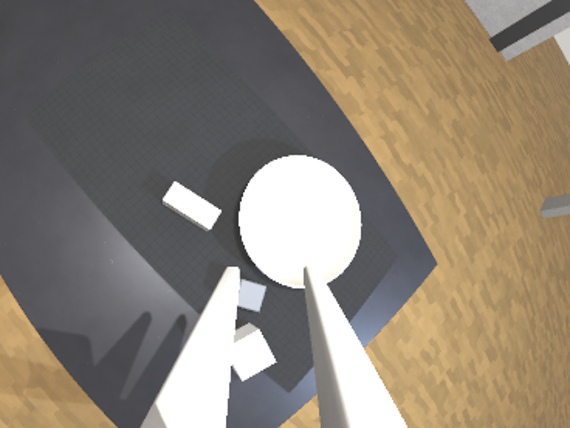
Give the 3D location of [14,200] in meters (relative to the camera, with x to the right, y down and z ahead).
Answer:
(-0.330, -0.018, 0.318)

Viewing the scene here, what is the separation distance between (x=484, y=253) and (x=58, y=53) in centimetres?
180.9

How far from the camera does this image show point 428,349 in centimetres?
129.7

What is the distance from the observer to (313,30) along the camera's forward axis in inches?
51.49

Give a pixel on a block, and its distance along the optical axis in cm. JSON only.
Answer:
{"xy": [250, 295], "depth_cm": 37.7}

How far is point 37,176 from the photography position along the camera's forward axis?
333 millimetres

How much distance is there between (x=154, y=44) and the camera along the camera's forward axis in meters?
0.406

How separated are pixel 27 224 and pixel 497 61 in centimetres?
265.1

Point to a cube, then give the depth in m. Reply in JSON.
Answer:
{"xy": [250, 352], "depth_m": 0.354}

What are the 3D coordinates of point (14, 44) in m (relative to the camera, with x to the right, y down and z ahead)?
(-0.387, -0.250, 0.330)

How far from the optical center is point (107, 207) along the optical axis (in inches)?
14.19

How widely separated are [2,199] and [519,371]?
240.7cm

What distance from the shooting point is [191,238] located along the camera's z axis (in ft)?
1.289

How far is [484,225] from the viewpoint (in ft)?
5.025

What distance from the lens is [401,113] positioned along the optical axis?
1412 mm

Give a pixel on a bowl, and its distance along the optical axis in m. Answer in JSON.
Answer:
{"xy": [299, 219], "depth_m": 0.443}

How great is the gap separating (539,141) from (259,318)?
2550mm
